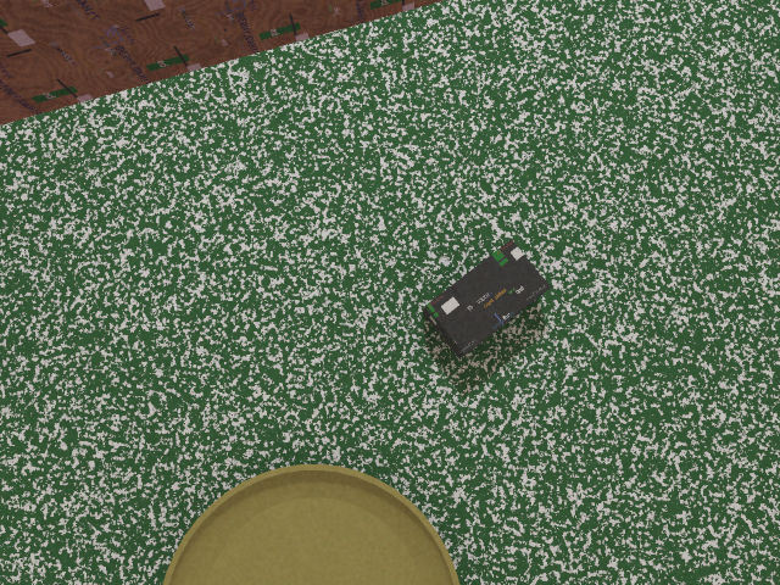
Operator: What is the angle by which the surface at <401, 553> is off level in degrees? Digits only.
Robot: 1
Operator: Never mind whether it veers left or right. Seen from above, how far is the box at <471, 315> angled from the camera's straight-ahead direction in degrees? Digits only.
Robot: 54
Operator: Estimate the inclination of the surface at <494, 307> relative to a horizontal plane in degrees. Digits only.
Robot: 0
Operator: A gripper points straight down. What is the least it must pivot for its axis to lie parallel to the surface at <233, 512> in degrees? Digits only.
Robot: 60
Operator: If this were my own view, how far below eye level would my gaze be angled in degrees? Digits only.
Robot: 81
